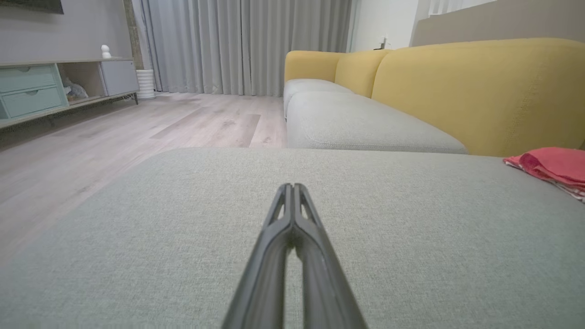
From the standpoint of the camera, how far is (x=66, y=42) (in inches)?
73.33

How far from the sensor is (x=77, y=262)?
204 millimetres

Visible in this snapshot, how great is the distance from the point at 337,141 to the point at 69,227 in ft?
1.937

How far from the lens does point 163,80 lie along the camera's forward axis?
3.343m

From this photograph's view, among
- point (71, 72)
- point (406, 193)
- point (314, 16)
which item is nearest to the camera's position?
point (406, 193)

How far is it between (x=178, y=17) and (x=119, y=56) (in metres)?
1.017

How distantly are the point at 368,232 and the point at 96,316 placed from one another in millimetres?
252

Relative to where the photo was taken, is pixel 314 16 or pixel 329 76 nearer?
pixel 329 76

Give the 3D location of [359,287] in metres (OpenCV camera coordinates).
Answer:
(0.059, 0.099, 0.192)

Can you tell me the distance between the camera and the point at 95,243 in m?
0.226

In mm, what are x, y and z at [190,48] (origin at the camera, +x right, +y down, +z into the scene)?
(-1476, -1826, 3190)

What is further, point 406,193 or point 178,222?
point 406,193

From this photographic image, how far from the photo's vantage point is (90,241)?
22.8 cm

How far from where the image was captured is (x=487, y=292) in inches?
7.48

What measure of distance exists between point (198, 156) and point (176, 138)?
133.9cm

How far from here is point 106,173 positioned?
42.50 inches

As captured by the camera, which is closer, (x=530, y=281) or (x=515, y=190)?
(x=530, y=281)

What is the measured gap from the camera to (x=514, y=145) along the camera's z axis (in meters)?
0.635

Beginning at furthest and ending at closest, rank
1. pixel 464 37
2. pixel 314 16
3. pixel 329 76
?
pixel 314 16, pixel 329 76, pixel 464 37

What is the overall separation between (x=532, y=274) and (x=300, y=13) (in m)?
3.724

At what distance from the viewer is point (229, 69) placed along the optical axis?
10.968 feet

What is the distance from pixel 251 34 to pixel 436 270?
368.9cm

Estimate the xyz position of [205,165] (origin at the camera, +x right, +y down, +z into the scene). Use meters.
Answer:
(-0.152, -0.016, 0.391)
